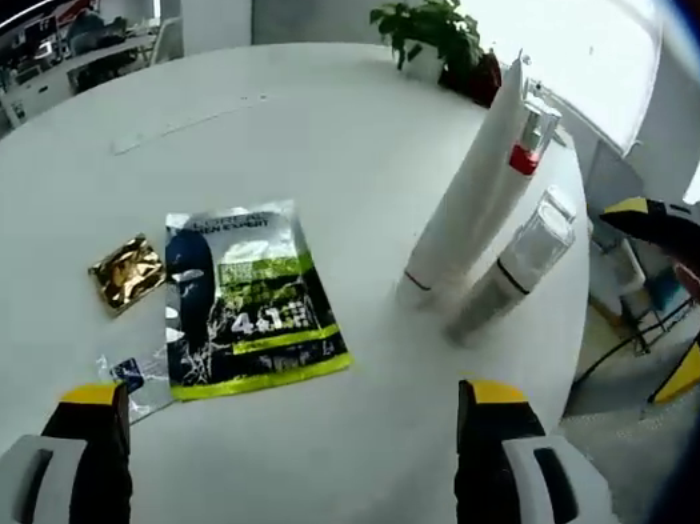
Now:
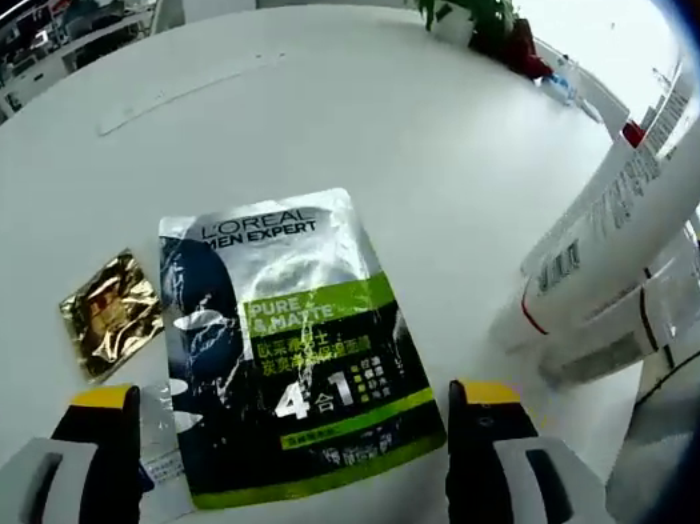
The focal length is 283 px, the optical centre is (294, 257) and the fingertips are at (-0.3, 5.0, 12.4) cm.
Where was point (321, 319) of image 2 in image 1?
[264, 276]
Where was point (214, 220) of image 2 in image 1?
[202, 218]
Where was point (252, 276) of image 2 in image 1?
[225, 251]
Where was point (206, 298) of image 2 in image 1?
[194, 262]
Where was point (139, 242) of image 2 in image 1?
[150, 229]
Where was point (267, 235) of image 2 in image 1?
[236, 227]
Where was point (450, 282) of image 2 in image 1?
[359, 261]
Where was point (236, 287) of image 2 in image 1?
[214, 256]
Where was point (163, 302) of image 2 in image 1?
[165, 265]
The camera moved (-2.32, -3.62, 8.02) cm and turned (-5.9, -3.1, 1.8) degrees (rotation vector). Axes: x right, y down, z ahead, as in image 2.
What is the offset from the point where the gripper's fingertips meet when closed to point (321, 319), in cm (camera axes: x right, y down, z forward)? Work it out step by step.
Match in image 1: (264, 276)
Lens distortion: small
Without the rotation = (264, 276) rotated by (5.9, 3.1, -1.8) degrees = (280, 247)
Parallax in y = 247 − 319 = -72 px
Pixels from centre = 247 − 257 = -10 px
Depth = (focal length × move down − pixels from centre × move ahead) ÷ parallax = (283 × (-3.62) − (-10) × 8.02) ÷ (-72) = (-1024.46 − (-80.2)) ÷ (-72) = -944.26 ÷ (-72) = 13.1 cm
Right of the camera = (x − centre x) × depth ÷ focal length = (321 − 294) × 13.1 ÷ 283 = 1.2 cm
Down from the camera = (y − centre y) × depth ÷ focal length = (319 − 257) × 13.1 ÷ 283 = 2.9 cm
From the fingertips = (right, down, depth) − fingertips = (1.2, 2.9, 13.1) − (-0.3, 5.0, 12.4) = (1.5, -2.1, 0.7) cm
Would the fingertips close on that exact spot? no
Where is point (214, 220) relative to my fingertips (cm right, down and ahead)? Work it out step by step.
Match in image 1: (202, 218)
Lens distortion: small
Without the rotation = (202, 218) rotated by (5.9, 3.1, -1.8) degrees = (215, 191)
Parallax in y = 191 − 220 = -29 px
Pixels from centre = 191 − 257 = -66 px
Depth = (focal length × move down − pixels from centre × move ahead) ÷ parallax = (283 × (-3.62) − (-66) × 8.02) ÷ (-29) = (-1024.46 − (-529.32)) ÷ (-29) = -495.14 ÷ (-29) = 17.1 cm
Right of the camera ≈ -5.1 cm
Down from the camera ≈ -2.3 cm
From the fingertips = (right, down, depth) − fingertips = (-5.1, -2.3, 17.1) − (-0.3, 5.0, 12.4) = (-4.8, -7.3, 4.7) cm
Would the fingertips close on that exact spot? no
